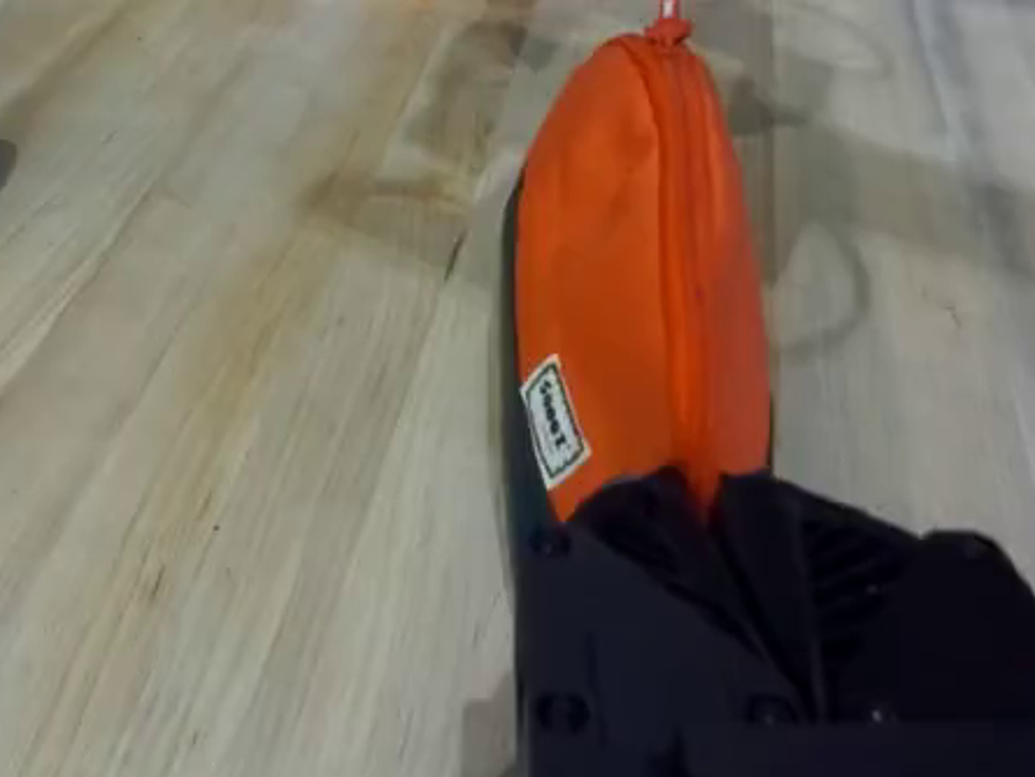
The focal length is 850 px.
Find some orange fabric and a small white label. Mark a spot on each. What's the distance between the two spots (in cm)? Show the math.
Orange fabric: at (636, 257), depth ~ 24.0 cm
Small white label: at (564, 450), depth ~ 24.3 cm
Offset in the image plane ~ 5.8 cm
Depth offset = 24.3 - 24.0 = 0.3 cm
Distance = sqrt(offset in the image plane**2 + depth offset**2) = sqrt(5.8**2 + 0.3**2) = 5.8 cm
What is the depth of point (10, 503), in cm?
27.1
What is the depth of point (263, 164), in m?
0.384
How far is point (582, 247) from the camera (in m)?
0.262
